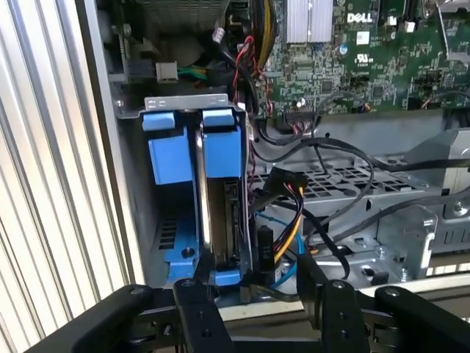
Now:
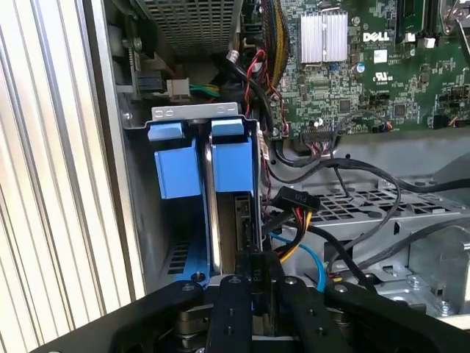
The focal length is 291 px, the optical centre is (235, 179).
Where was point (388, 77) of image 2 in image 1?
[368, 59]
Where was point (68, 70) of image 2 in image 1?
[45, 41]
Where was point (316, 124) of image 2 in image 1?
[298, 104]
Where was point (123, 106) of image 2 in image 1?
[114, 93]
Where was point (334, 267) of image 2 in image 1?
[311, 240]
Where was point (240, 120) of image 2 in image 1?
[230, 111]
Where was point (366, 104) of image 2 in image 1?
[346, 86]
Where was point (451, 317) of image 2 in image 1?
[408, 282]
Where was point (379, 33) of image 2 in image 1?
[363, 14]
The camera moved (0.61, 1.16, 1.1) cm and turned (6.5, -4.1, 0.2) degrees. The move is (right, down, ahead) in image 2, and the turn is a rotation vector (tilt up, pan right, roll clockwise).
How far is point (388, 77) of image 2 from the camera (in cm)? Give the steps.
In image 1: (368, 59)
Lens distortion: small
With the camera's turn undone = (368, 59) rotated by (-6.5, 4.1, -0.2) degrees = (388, 92)
Parallax in y = 92 - 77 = 15 px
Pixels from centre = 92 - 179 = -87 px
Depth = (focal length * move down - pixels from centre * move ahead) / parallax = (291 * 1.16 - (-87) * 1.1) / 15 = (337.56 - (-95.7)) / 15 = 433.26 / 15 = 28.9 cm
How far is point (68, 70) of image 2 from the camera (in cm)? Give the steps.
In image 1: (45, 41)
Lens distortion: small
With the camera's turn undone = (45, 41) rotated by (-6.5, 4.1, -0.2) degrees = (80, 85)
Parallax in y = 85 - 70 = 15 px
Pixels from centre = 85 - 179 = -94 px
Depth = (focal length * move down - pixels from centre * move ahead) / parallax = (291 * 1.16 - (-94) * 1.1) / 15 = (337.56 - (-103.4)) / 15 = 440.96 / 15 = 29.4 cm
